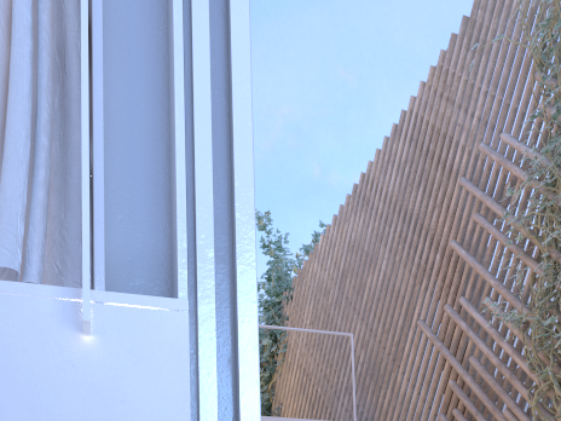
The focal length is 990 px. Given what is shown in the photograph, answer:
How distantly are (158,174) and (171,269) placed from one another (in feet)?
0.35

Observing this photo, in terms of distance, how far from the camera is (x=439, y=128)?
512 cm

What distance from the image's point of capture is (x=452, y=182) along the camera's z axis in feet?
15.9

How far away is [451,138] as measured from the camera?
4970 mm

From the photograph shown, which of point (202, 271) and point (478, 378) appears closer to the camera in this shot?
point (202, 271)

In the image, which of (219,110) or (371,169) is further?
(371,169)

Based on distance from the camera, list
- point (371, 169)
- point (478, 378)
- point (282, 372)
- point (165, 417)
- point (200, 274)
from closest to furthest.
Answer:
point (165, 417) → point (200, 274) → point (478, 378) → point (371, 169) → point (282, 372)

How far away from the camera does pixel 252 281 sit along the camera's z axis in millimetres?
1098

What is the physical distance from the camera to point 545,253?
11.9ft

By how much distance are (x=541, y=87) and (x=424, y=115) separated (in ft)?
4.22

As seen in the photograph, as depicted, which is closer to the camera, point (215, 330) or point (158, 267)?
point (215, 330)

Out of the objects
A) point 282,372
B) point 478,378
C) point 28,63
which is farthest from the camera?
point 282,372

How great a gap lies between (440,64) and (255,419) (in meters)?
4.34

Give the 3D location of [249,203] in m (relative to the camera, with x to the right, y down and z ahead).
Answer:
(-0.03, 0.00, 1.14)

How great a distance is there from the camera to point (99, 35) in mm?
1197

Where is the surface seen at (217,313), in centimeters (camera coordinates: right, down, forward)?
(-7, 10, 110)

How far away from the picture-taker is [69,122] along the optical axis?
4.29 feet

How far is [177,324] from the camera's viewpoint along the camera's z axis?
3.47ft

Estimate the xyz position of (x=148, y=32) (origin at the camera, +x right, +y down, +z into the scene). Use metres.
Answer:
(-0.14, -0.17, 1.30)

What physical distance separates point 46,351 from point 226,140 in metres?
0.32

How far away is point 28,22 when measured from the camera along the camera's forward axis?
1.30 meters

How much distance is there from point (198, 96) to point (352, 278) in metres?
4.77

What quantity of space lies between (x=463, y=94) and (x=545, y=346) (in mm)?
1679
